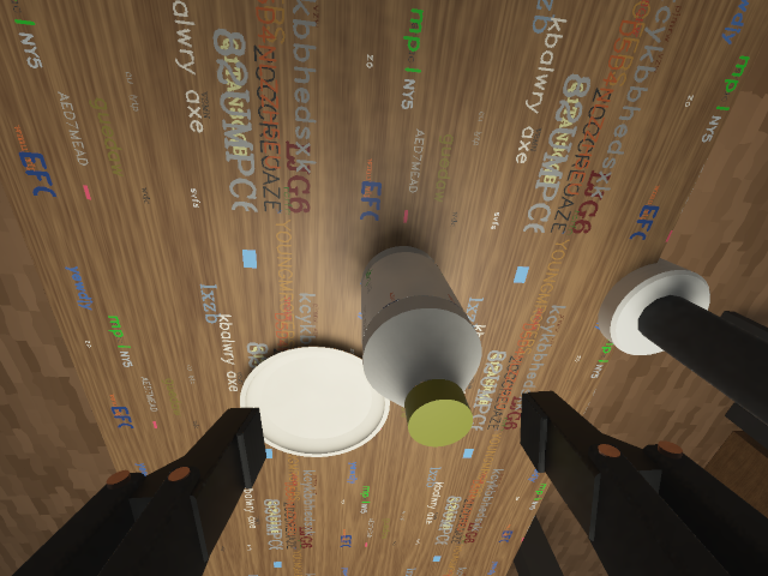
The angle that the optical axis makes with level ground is 64°.
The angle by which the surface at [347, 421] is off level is 0°.
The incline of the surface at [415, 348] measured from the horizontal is 54°.
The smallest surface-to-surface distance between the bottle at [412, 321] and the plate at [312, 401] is 1.7 inches.
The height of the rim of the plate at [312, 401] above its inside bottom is 0.3 inches.
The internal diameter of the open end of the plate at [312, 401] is 5.4 inches.
